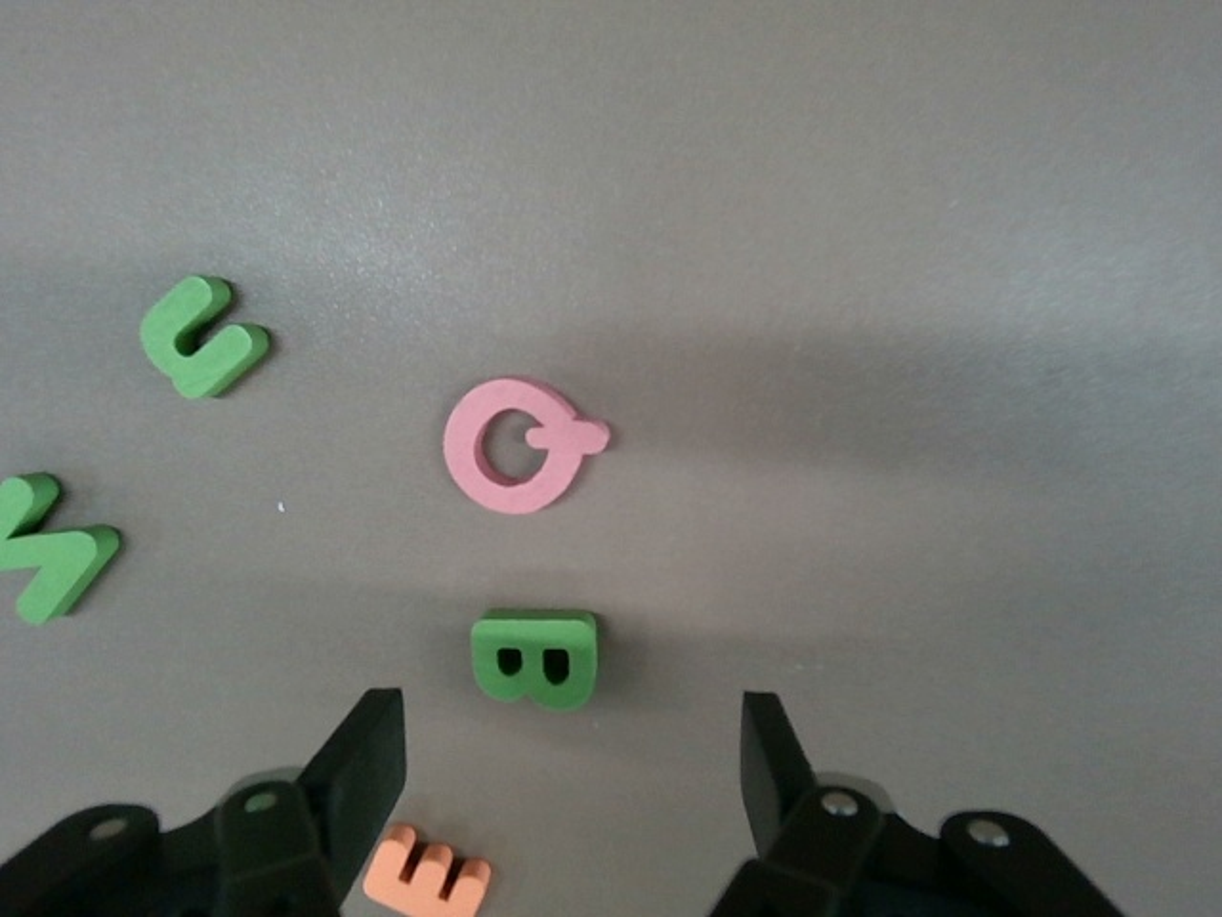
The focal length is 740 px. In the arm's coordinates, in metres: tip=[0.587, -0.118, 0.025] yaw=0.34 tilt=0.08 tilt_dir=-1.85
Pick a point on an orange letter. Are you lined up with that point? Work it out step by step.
Orange letter: pixel (428, 877)
Where the gripper would land: (581, 697)
Gap right in the picture ~ -0.044 m
Gap up in the picture ~ -0.055 m
Picture right, in the arm's axes = (cos(yaw), sin(yaw)) = (cos(0.34), sin(0.34)) = (0.943, 0.333)
Picture up, in the arm's axes = (-sin(yaw), cos(yaw)) = (-0.333, 0.943)
Move = gap right * picture right + gap up * picture up = -0.044 * (0.943, 0.333) + (-0.055) * (-0.333, 0.943) = (-0.023, -0.067) m
Goal = tip + move = (0.587, -0.118) + (-0.023, -0.067) = (0.564, -0.185) m
Length of the move = sqrt((-0.023)**2 + (-0.067)**2) = 0.071 m
Lined up (within 0.02 m)? 0.071 >= 0.02, so no
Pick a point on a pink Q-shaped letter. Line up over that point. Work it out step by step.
Pink Q-shaped letter: pixel (520, 446)
Where the gripper would land: (581, 697)
Gap right in the picture ~ -0.013 m
Gap up in the picture ~ 0.064 m
Picture right, in the arm's axes = (cos(yaw), sin(yaw)) = (cos(0.34), sin(0.34)) = (0.943, 0.333)
Picture up, in the arm's axes = (-sin(yaw), cos(yaw)) = (-0.333, 0.943)
Move = gap right * picture right + gap up * picture up = -0.013 * (0.943, 0.333) + 0.064 * (-0.333, 0.943) = (-0.034, 0.056) m
Goal = tip + move = (0.587, -0.118) + (-0.034, 0.056) = (0.553, -0.062) m
Length of the move = sqrt((-0.034)**2 + 0.056**2) = 0.066 m
Lined up already (within 0.02 m)? 0.066 >= 0.02, so no
